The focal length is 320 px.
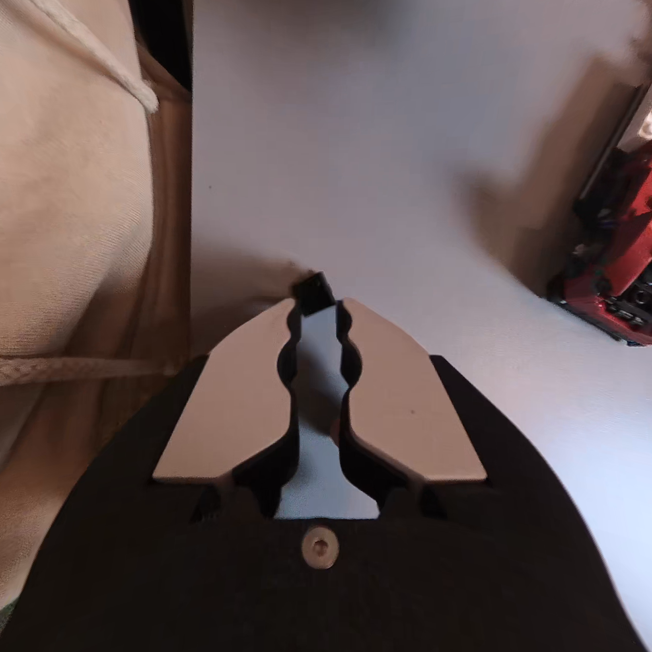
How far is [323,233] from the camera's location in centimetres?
15.1

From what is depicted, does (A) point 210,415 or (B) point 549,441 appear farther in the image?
(B) point 549,441

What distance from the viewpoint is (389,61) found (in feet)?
0.502

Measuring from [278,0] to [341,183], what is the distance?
0.309 feet

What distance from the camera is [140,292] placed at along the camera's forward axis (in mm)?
145

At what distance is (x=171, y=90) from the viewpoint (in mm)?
163

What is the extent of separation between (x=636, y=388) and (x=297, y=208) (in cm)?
18.0

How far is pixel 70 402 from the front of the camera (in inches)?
5.27

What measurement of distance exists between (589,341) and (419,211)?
101 millimetres

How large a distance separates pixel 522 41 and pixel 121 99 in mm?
184

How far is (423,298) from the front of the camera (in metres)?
0.152

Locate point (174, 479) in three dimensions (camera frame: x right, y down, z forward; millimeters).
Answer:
(-30, 30, 63)

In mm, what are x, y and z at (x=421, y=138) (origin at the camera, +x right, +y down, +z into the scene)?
(45, -90, 153)

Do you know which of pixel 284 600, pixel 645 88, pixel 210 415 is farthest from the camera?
pixel 645 88

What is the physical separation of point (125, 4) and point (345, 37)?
0.320 feet

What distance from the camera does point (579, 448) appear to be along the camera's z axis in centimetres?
15.2

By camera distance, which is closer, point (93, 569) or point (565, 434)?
point (93, 569)

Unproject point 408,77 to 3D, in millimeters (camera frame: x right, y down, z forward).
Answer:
(39, -119, 153)

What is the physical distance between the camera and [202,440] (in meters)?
0.070

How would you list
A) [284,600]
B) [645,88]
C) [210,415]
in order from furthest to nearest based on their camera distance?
[645,88]
[210,415]
[284,600]

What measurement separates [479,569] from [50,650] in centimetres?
5.8

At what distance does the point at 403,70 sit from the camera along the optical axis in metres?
0.153

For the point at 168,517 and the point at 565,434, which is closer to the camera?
the point at 168,517
